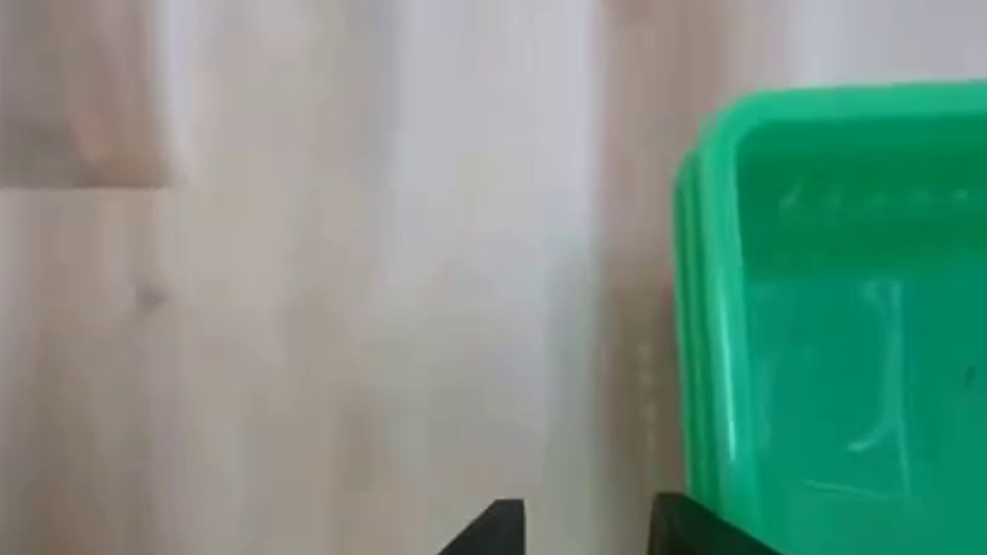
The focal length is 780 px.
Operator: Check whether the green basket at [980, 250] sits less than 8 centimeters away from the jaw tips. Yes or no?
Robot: No
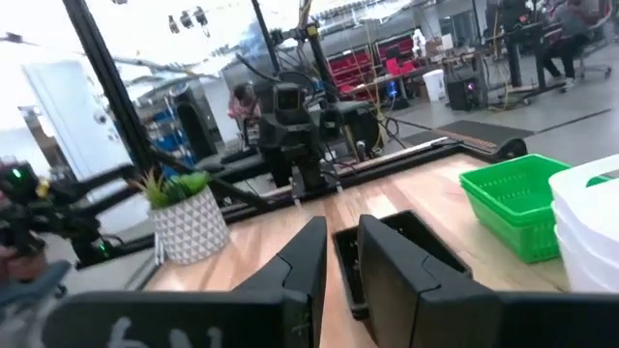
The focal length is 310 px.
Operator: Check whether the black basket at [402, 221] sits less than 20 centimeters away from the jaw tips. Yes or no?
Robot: No
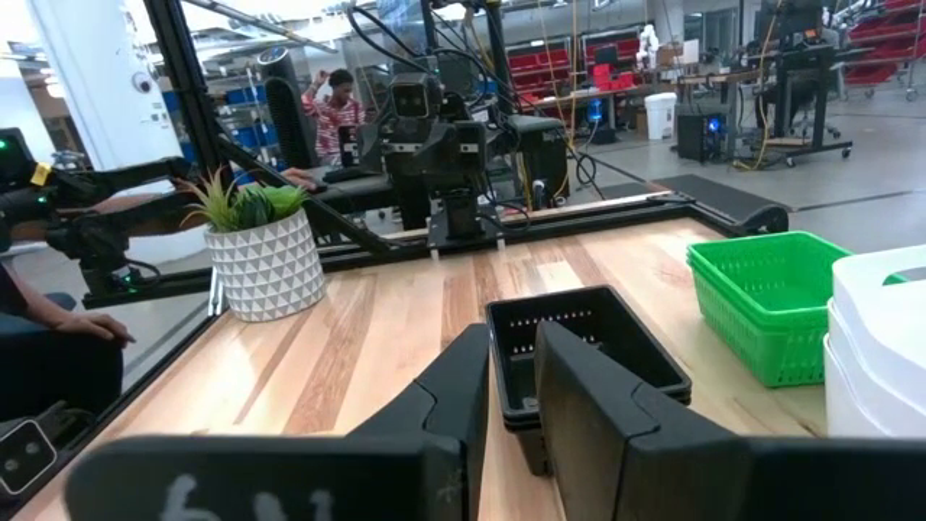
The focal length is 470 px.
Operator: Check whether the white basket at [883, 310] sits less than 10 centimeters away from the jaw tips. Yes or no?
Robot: No
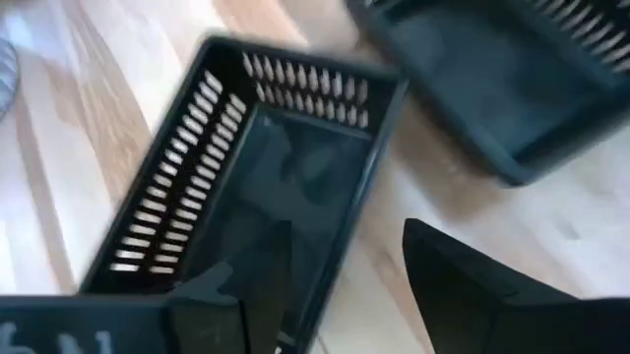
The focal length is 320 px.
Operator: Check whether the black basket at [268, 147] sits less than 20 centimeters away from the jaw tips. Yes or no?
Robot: Yes
